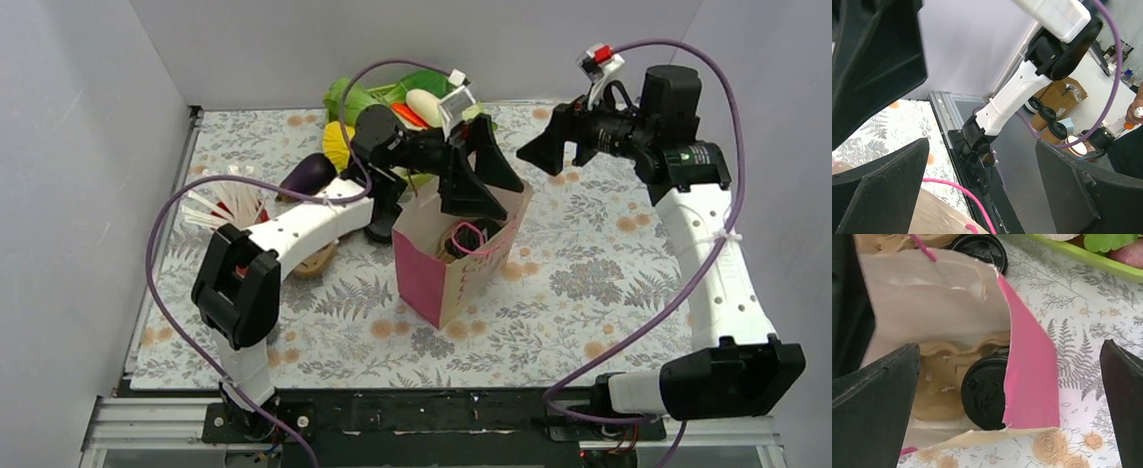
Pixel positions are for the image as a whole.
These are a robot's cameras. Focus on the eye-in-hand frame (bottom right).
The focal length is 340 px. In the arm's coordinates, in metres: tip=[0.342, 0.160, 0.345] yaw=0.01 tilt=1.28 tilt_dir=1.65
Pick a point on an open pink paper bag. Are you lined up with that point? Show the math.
Open pink paper bag: at (1031, 355)
Going straight down, the gripper lands at: (1071, 418)
Offset right in the picture ≈ -0.014 m
Offset up in the picture ≈ 0.031 m
Picture right, in the arm's axes = (cos(yaw), sin(yaw)) = (cos(0.01), sin(0.01)) = (1.000, 0.010)
Picture up, in the arm's axes = (-sin(yaw), cos(yaw)) = (-0.010, 1.000)
Move = offset right × picture right + offset up × picture up = -0.014 × (1.000, 0.010) + 0.031 × (-0.010, 1.000) = (-0.014, 0.031) m
Target = tip + move = (0.342, 0.160) + (-0.014, 0.031) = (0.328, 0.191) m
Distance to move = √((-0.014)² + 0.031²) = 0.034 m
Lined up (within 0.02 m)? 0.034 ≥ 0.02, so no
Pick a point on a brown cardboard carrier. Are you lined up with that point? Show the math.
Brown cardboard carrier: at (933, 377)
Going straight down, the gripper lands at: (1071, 418)
Offset right in the picture ≈ -0.166 m
Offset up in the picture ≈ 0.048 m
Picture right, in the arm's axes = (cos(yaw), sin(yaw)) = (cos(0.01), sin(0.01)) = (1.000, 0.010)
Picture up, in the arm's axes = (-sin(yaw), cos(yaw)) = (-0.010, 1.000)
Move = offset right × picture right + offset up × picture up = -0.166 × (1.000, 0.010) + 0.048 × (-0.010, 1.000) = (-0.166, 0.046) m
Target = tip + move = (0.342, 0.160) + (-0.166, 0.046) = (0.176, 0.206) m
Distance to move = √((-0.166)² + 0.046²) = 0.172 m
Lined up (within 0.02 m)? 0.172 ≥ 0.02, so no
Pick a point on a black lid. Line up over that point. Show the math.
Black lid: at (985, 390)
Going straight down, the gripper lands at: (1071, 418)
Offset right in the picture ≈ -0.077 m
Offset up in the picture ≈ 0.019 m
Picture right, in the arm's axes = (cos(yaw), sin(yaw)) = (cos(0.01), sin(0.01)) = (1.000, 0.010)
Picture up, in the arm's axes = (-sin(yaw), cos(yaw)) = (-0.010, 1.000)
Move = offset right × picture right + offset up × picture up = -0.077 × (1.000, 0.010) + 0.019 × (-0.010, 1.000) = (-0.077, 0.018) m
Target = tip + move = (0.342, 0.160) + (-0.077, 0.018) = (0.265, 0.178) m
Distance to move = √((-0.077)² + 0.018²) = 0.079 m
Lined up already (within 0.02 m)? 0.079 ≥ 0.02, so no
